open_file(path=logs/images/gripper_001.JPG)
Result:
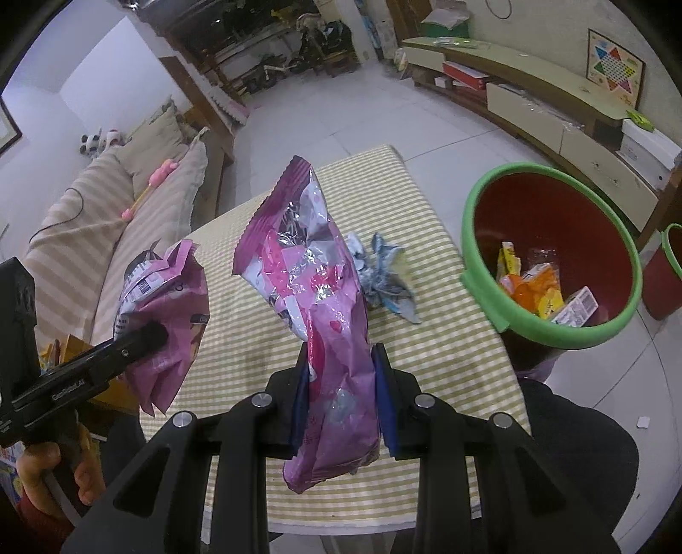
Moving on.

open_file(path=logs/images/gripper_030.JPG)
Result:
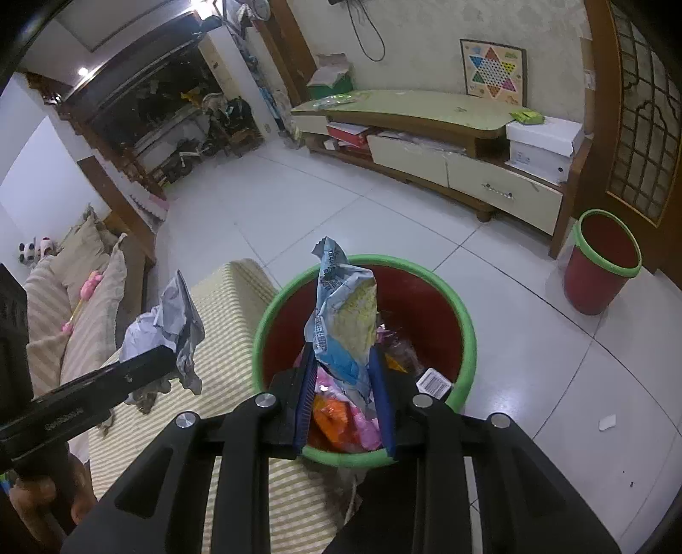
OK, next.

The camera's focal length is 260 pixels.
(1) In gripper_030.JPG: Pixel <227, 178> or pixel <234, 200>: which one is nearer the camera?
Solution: pixel <234, 200>
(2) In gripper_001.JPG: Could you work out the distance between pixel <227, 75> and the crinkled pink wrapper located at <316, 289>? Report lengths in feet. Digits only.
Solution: 16.0
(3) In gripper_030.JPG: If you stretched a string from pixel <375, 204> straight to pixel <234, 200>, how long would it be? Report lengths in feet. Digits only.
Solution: 4.0
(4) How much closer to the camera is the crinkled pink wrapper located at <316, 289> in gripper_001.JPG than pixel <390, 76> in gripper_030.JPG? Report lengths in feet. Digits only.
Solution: 3.4
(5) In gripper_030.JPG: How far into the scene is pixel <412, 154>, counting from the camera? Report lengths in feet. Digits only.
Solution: 3.3
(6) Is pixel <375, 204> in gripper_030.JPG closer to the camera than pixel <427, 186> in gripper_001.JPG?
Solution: no
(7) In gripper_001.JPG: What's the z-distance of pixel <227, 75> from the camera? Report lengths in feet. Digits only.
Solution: 9.7
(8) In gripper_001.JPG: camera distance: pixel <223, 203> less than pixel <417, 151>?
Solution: no
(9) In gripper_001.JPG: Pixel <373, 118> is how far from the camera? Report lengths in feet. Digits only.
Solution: 4.6
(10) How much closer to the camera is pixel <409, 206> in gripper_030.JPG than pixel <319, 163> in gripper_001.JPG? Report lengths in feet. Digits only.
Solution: 0.6
